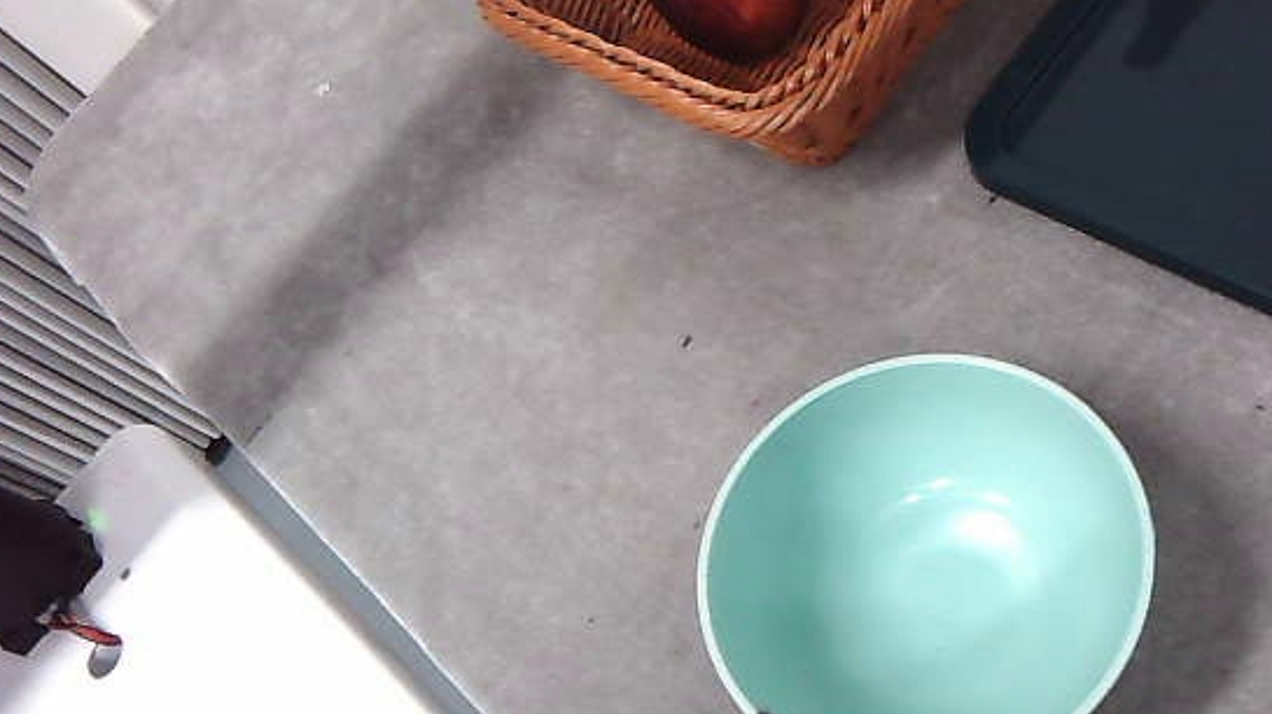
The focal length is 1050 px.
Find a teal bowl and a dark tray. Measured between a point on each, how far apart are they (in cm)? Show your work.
Teal bowl: at (927, 561), depth ≈ 32.9 cm
Dark tray: at (1233, 110), depth ≈ 34.6 cm
Offset in the image plane ≈ 17.9 cm
Depth offset = 34.6 − 32.9 = 1.7 cm
Total distance = √(offset in the image plane² + depth offset²) = √(17.9² + 1.7²) = 18.0 cm
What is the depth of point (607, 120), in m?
0.465
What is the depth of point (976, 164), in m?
0.374
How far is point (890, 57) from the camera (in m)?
0.377
